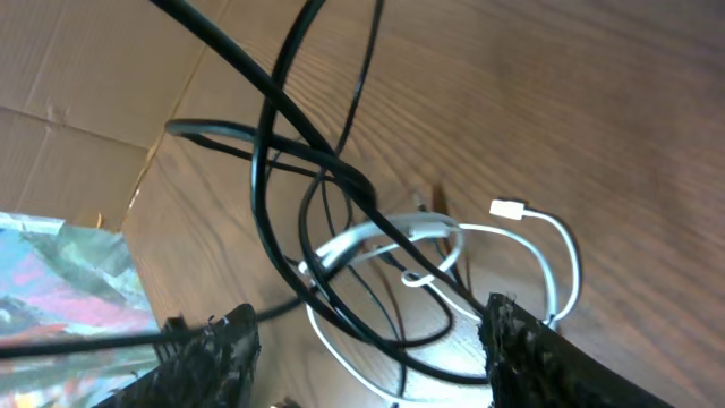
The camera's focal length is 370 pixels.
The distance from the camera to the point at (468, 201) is 33.9 cm.
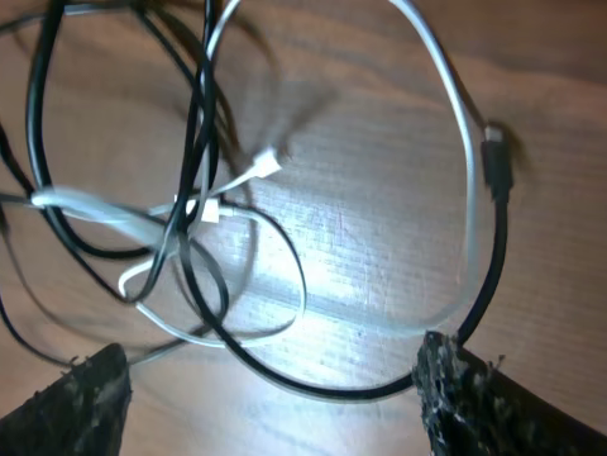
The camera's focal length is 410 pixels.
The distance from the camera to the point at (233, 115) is 20.8 cm.
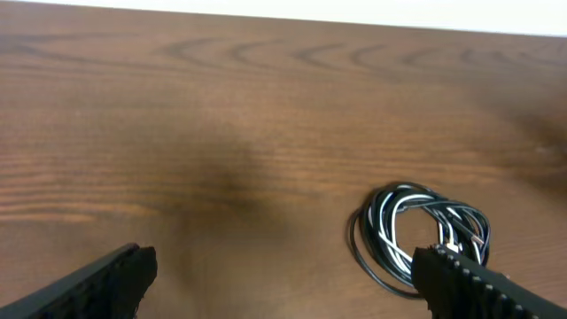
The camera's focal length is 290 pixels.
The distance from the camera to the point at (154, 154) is 32.7 cm.
